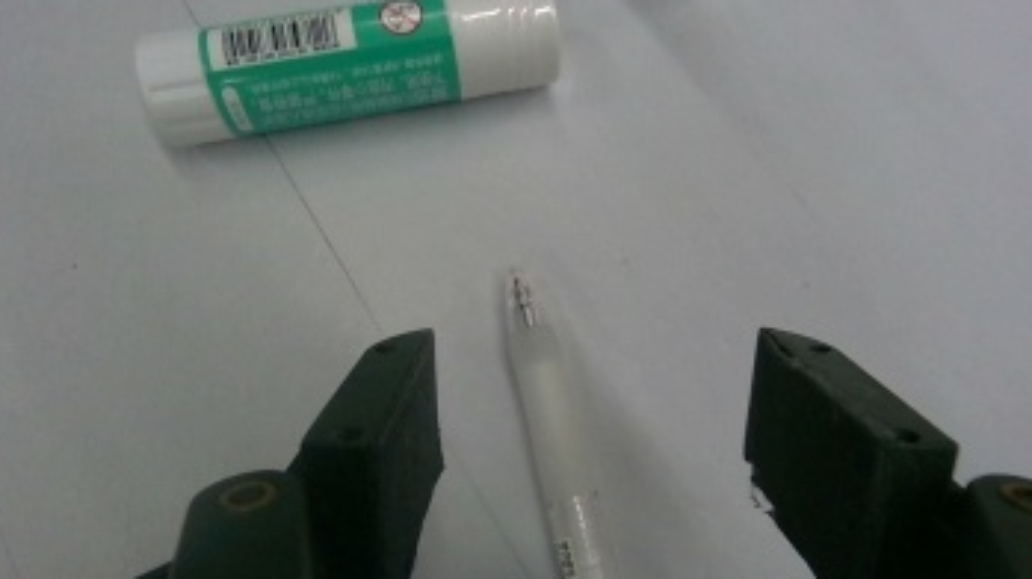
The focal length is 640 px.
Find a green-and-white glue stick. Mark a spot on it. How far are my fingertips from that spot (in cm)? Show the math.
Where the fingertips would meet: pixel (587, 391), depth ≈ 11.2 cm
Green-and-white glue stick: pixel (347, 63), depth ≈ 14.7 cm
Ahead = object depth - fingertip depth = 14.7 - 11.2 = 3.5 cm
Right of the fingertips ≈ -5.2 cm
Down from the fingertips ≈ -7.3 cm
Distance = √(ahead² + right² + down²) = √(3.5² + (-5.2)² + (-7.3)²) = 9.6 cm
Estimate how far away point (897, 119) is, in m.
0.175
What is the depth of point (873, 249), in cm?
16.5
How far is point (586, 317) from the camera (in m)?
0.158
